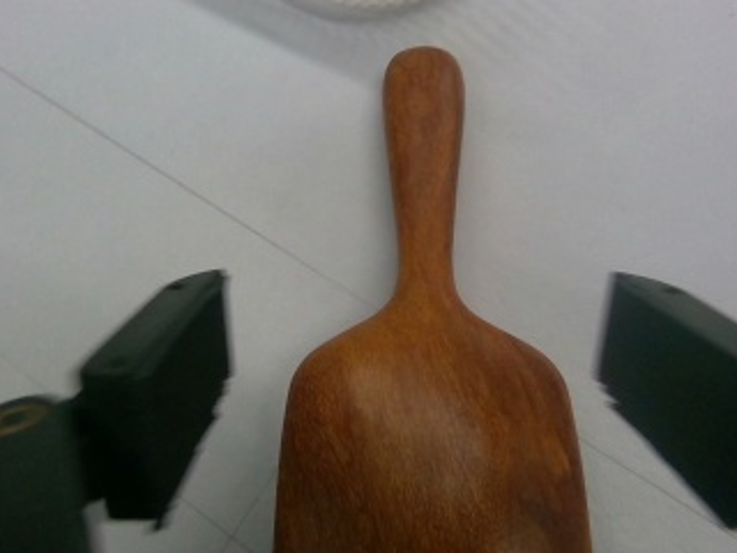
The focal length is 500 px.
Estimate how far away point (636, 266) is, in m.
0.178
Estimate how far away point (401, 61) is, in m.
0.184
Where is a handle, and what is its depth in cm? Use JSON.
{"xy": [424, 81], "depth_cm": 17.8}
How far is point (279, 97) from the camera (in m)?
0.204
